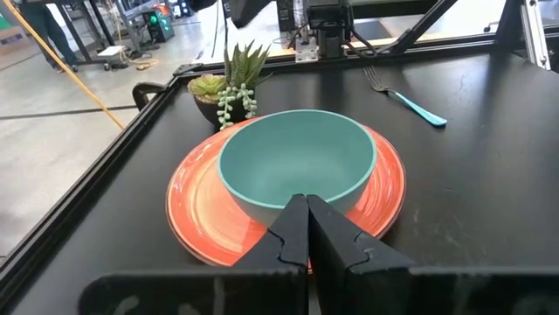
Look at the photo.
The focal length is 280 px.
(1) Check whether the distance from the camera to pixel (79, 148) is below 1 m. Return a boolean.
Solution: False
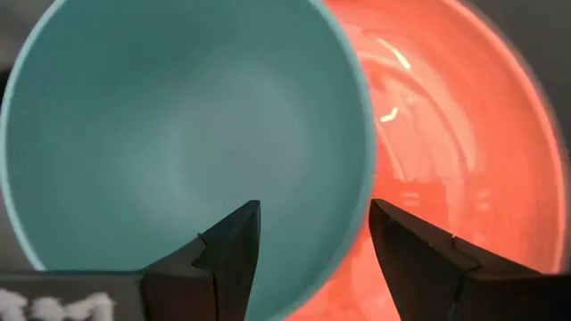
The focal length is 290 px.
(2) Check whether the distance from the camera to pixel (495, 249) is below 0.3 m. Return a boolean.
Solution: True
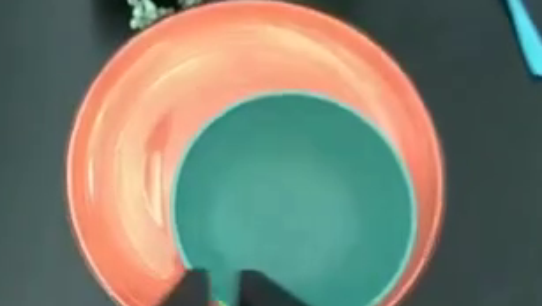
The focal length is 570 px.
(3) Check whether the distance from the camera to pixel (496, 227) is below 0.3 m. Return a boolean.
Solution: False
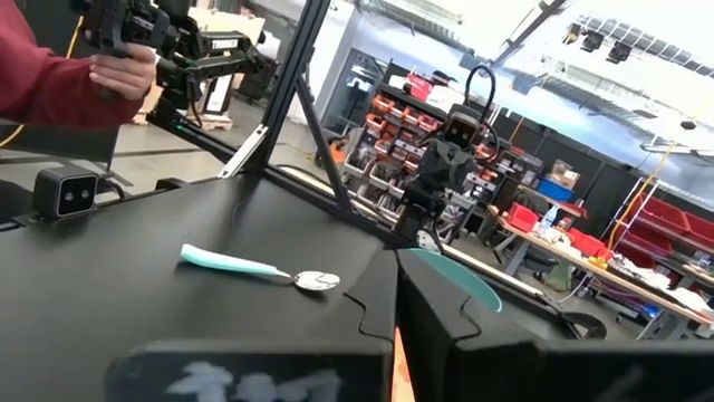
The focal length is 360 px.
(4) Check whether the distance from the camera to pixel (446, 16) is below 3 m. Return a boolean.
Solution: False
